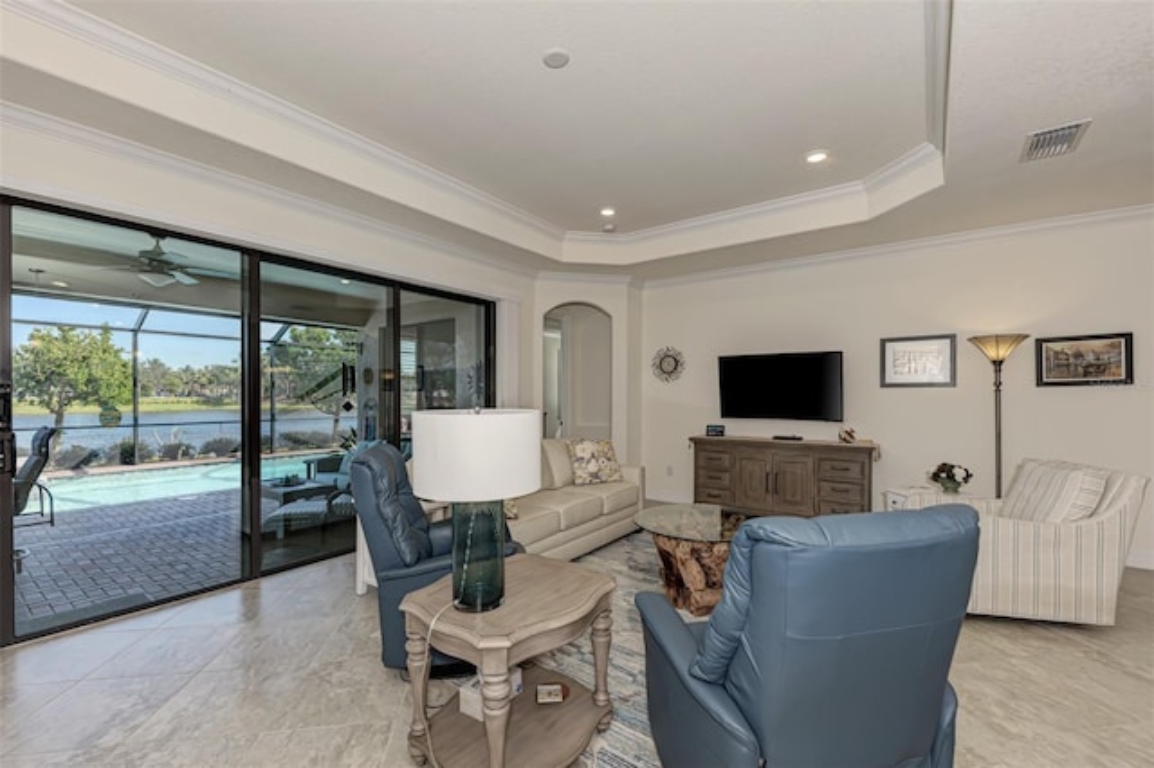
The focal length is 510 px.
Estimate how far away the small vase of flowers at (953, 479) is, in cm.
392.6
